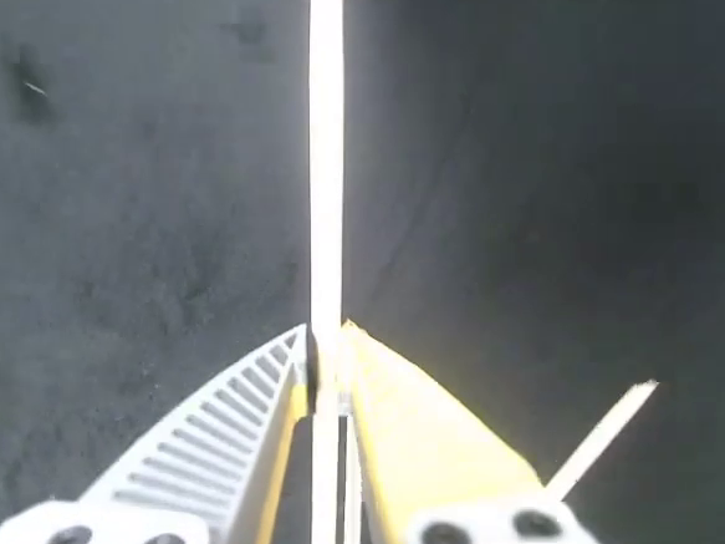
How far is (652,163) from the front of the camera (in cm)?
24.6

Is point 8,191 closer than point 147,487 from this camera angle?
No

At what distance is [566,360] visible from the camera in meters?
0.250

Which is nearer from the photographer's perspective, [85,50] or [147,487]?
[147,487]

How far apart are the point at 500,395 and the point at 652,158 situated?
0.395 feet

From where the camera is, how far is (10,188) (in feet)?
0.741

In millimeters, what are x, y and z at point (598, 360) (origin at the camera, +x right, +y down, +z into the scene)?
(103, 38, 252)

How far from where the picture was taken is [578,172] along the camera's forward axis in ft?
0.800

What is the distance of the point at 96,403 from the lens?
0.235 metres

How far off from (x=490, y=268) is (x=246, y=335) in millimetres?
108

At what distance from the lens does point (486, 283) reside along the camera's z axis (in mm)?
244

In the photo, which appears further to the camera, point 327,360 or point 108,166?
point 108,166

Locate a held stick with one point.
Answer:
[323, 151]

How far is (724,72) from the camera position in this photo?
24.6 cm

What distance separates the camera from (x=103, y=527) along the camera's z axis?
2.81 inches

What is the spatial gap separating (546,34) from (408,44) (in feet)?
0.191

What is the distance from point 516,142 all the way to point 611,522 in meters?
0.172

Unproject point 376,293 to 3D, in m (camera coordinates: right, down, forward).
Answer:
(0.006, 0.009, 0.241)
